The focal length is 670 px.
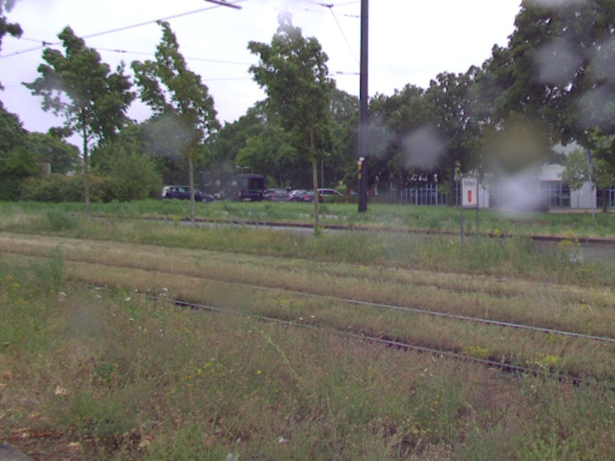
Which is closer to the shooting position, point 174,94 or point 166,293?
point 166,293

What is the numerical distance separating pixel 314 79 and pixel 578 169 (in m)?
60.3

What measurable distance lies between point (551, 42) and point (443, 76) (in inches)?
601

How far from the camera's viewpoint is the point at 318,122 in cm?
1756

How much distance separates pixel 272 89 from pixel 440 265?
711 centimetres

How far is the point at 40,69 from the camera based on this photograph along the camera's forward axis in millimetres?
24208

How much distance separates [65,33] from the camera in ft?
83.5

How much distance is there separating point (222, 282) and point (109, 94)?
1653cm

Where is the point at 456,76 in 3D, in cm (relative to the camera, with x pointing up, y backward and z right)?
(1042, -4519, 1038)

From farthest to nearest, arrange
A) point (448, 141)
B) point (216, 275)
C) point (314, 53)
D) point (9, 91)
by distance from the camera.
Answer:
point (448, 141)
point (314, 53)
point (216, 275)
point (9, 91)

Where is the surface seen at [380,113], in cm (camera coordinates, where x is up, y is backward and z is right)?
(908, -5245, 583)

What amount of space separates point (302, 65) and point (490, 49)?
21.3 metres

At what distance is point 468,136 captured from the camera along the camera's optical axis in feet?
141

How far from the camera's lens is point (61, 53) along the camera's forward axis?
25.2 m

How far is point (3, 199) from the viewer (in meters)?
49.9

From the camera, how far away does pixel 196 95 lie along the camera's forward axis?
2099 centimetres

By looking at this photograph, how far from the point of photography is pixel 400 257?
13.9 m

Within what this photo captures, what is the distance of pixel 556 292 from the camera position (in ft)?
28.9

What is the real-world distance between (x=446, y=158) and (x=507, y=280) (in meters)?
42.1

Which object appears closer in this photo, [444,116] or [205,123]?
[205,123]

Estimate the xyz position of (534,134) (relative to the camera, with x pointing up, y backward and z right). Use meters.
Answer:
(4.23, -29.19, 10.36)

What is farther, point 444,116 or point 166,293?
point 444,116

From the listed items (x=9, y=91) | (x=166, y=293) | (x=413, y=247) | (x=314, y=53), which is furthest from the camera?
(x=314, y=53)
